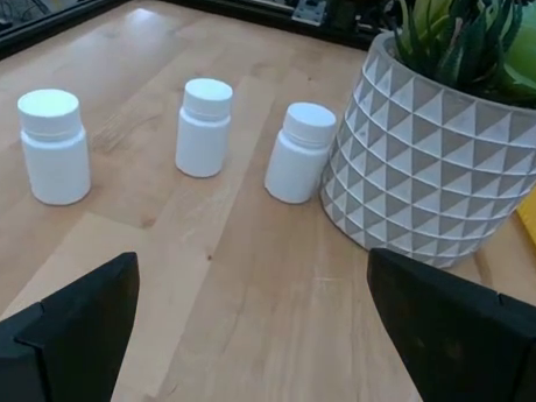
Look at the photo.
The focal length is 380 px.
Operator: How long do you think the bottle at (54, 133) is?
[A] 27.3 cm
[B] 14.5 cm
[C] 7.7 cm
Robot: [C] 7.7 cm
